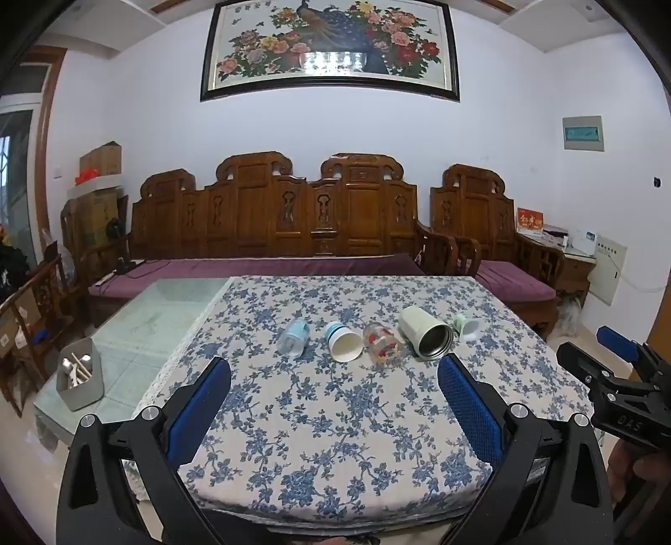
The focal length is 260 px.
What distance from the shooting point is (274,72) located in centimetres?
126.7

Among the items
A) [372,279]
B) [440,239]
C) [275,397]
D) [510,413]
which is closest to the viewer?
[510,413]

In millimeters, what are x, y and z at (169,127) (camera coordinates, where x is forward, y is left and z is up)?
(1373, 1254, 1191)

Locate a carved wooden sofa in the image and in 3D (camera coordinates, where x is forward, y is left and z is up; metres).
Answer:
[273, 218], at (1.577, 0.395, 0.422)

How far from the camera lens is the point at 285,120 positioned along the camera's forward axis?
1.419m

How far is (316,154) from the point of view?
1.511m

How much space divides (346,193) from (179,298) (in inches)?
45.79

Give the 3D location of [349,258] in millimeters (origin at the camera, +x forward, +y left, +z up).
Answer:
(1541, -83, 160)

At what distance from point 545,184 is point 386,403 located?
222.4cm

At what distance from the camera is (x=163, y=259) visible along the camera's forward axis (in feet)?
5.207

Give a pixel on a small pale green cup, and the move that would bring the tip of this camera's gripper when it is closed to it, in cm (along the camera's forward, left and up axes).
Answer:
(469, 327), offset (45.5, -34.0, -7.4)

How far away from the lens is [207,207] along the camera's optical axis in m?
1.553

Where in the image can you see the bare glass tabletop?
(159, 319)

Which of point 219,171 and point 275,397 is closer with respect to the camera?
point 275,397

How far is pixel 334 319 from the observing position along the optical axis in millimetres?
701

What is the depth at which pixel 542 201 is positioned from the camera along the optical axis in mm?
1528

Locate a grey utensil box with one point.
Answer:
(80, 380)

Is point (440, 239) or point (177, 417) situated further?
point (440, 239)

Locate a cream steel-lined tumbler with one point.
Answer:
[426, 332]

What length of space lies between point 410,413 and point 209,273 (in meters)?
1.279

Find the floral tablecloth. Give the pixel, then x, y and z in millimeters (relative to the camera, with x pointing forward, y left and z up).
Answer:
[336,419], at (393, -2, -228)

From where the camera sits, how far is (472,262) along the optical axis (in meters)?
1.077

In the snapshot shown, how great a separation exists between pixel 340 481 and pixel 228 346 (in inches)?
16.07
